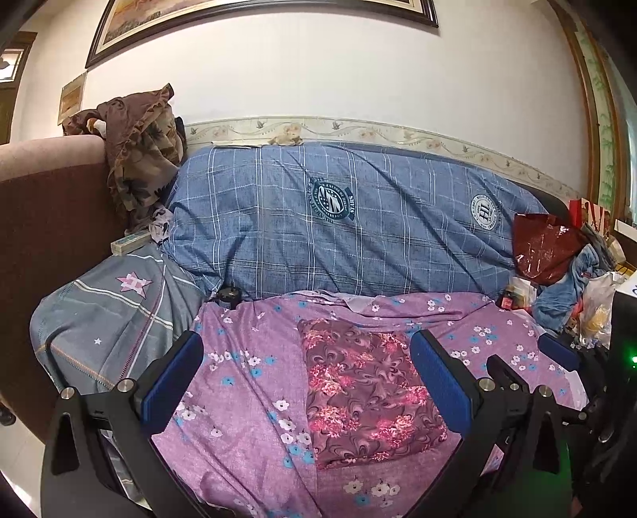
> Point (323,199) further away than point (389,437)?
yes
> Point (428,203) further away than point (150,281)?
yes
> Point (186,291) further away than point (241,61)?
no
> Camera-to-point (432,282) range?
0.663 meters
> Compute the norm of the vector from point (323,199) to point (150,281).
0.509 meters
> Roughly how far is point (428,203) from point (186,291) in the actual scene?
0.722 meters
